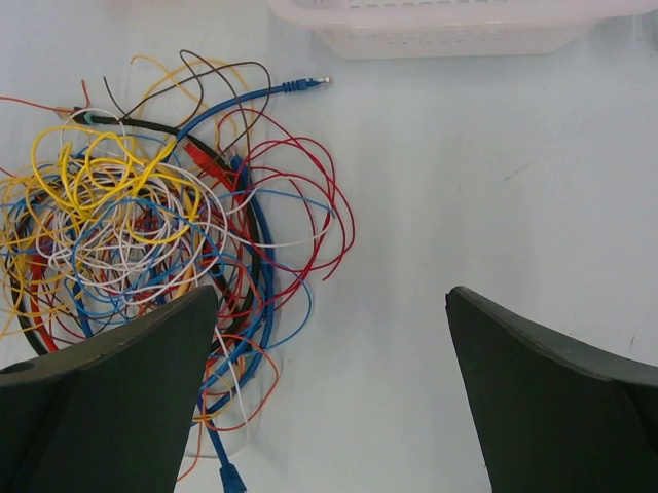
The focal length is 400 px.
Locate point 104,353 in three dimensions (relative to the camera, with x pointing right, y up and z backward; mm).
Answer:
(-48, -22, -84)

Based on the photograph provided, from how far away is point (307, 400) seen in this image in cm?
33.1

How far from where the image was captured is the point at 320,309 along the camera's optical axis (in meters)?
0.34

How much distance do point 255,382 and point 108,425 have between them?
0.27m

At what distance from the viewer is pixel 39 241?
1.209 ft

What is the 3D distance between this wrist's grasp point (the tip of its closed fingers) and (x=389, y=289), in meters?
0.19

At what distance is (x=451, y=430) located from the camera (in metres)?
0.31

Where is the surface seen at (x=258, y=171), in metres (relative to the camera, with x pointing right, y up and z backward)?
(-0.067, 0.070, -0.360)

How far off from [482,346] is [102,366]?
9.5 cm

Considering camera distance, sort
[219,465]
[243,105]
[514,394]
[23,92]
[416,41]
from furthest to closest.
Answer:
[23,92], [243,105], [219,465], [416,41], [514,394]

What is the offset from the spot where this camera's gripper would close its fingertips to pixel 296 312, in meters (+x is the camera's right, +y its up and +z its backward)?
(-0.030, -0.037, -0.191)

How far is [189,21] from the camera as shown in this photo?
0.39 m

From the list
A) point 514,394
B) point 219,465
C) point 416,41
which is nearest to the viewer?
point 514,394

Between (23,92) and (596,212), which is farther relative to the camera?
(23,92)

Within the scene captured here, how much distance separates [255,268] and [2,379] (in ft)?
0.87

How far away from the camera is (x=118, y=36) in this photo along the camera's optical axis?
39.9 centimetres

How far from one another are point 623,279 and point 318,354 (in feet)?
0.82

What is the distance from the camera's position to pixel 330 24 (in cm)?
25.7

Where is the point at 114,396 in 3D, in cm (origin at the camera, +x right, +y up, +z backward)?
(-4.5, -3.1, -8.2)

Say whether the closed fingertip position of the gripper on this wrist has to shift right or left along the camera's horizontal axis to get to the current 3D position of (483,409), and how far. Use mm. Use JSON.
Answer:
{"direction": "right", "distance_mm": 44}

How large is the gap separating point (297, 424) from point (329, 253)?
0.473ft

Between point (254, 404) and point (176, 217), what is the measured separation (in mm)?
171

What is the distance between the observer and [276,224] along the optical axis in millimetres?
353

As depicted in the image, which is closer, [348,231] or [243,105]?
[348,231]

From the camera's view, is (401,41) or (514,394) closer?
(514,394)

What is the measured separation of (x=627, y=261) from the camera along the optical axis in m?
0.31

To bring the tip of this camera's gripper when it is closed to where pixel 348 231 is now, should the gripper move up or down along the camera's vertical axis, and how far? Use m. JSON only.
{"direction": "up", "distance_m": 0.032}
